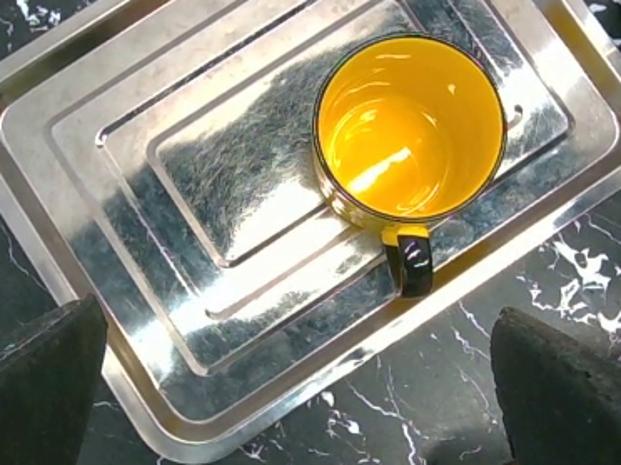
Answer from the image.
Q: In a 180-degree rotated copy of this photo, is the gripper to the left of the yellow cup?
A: no
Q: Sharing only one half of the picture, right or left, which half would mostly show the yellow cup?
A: right
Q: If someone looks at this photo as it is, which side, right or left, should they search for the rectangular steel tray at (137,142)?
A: left
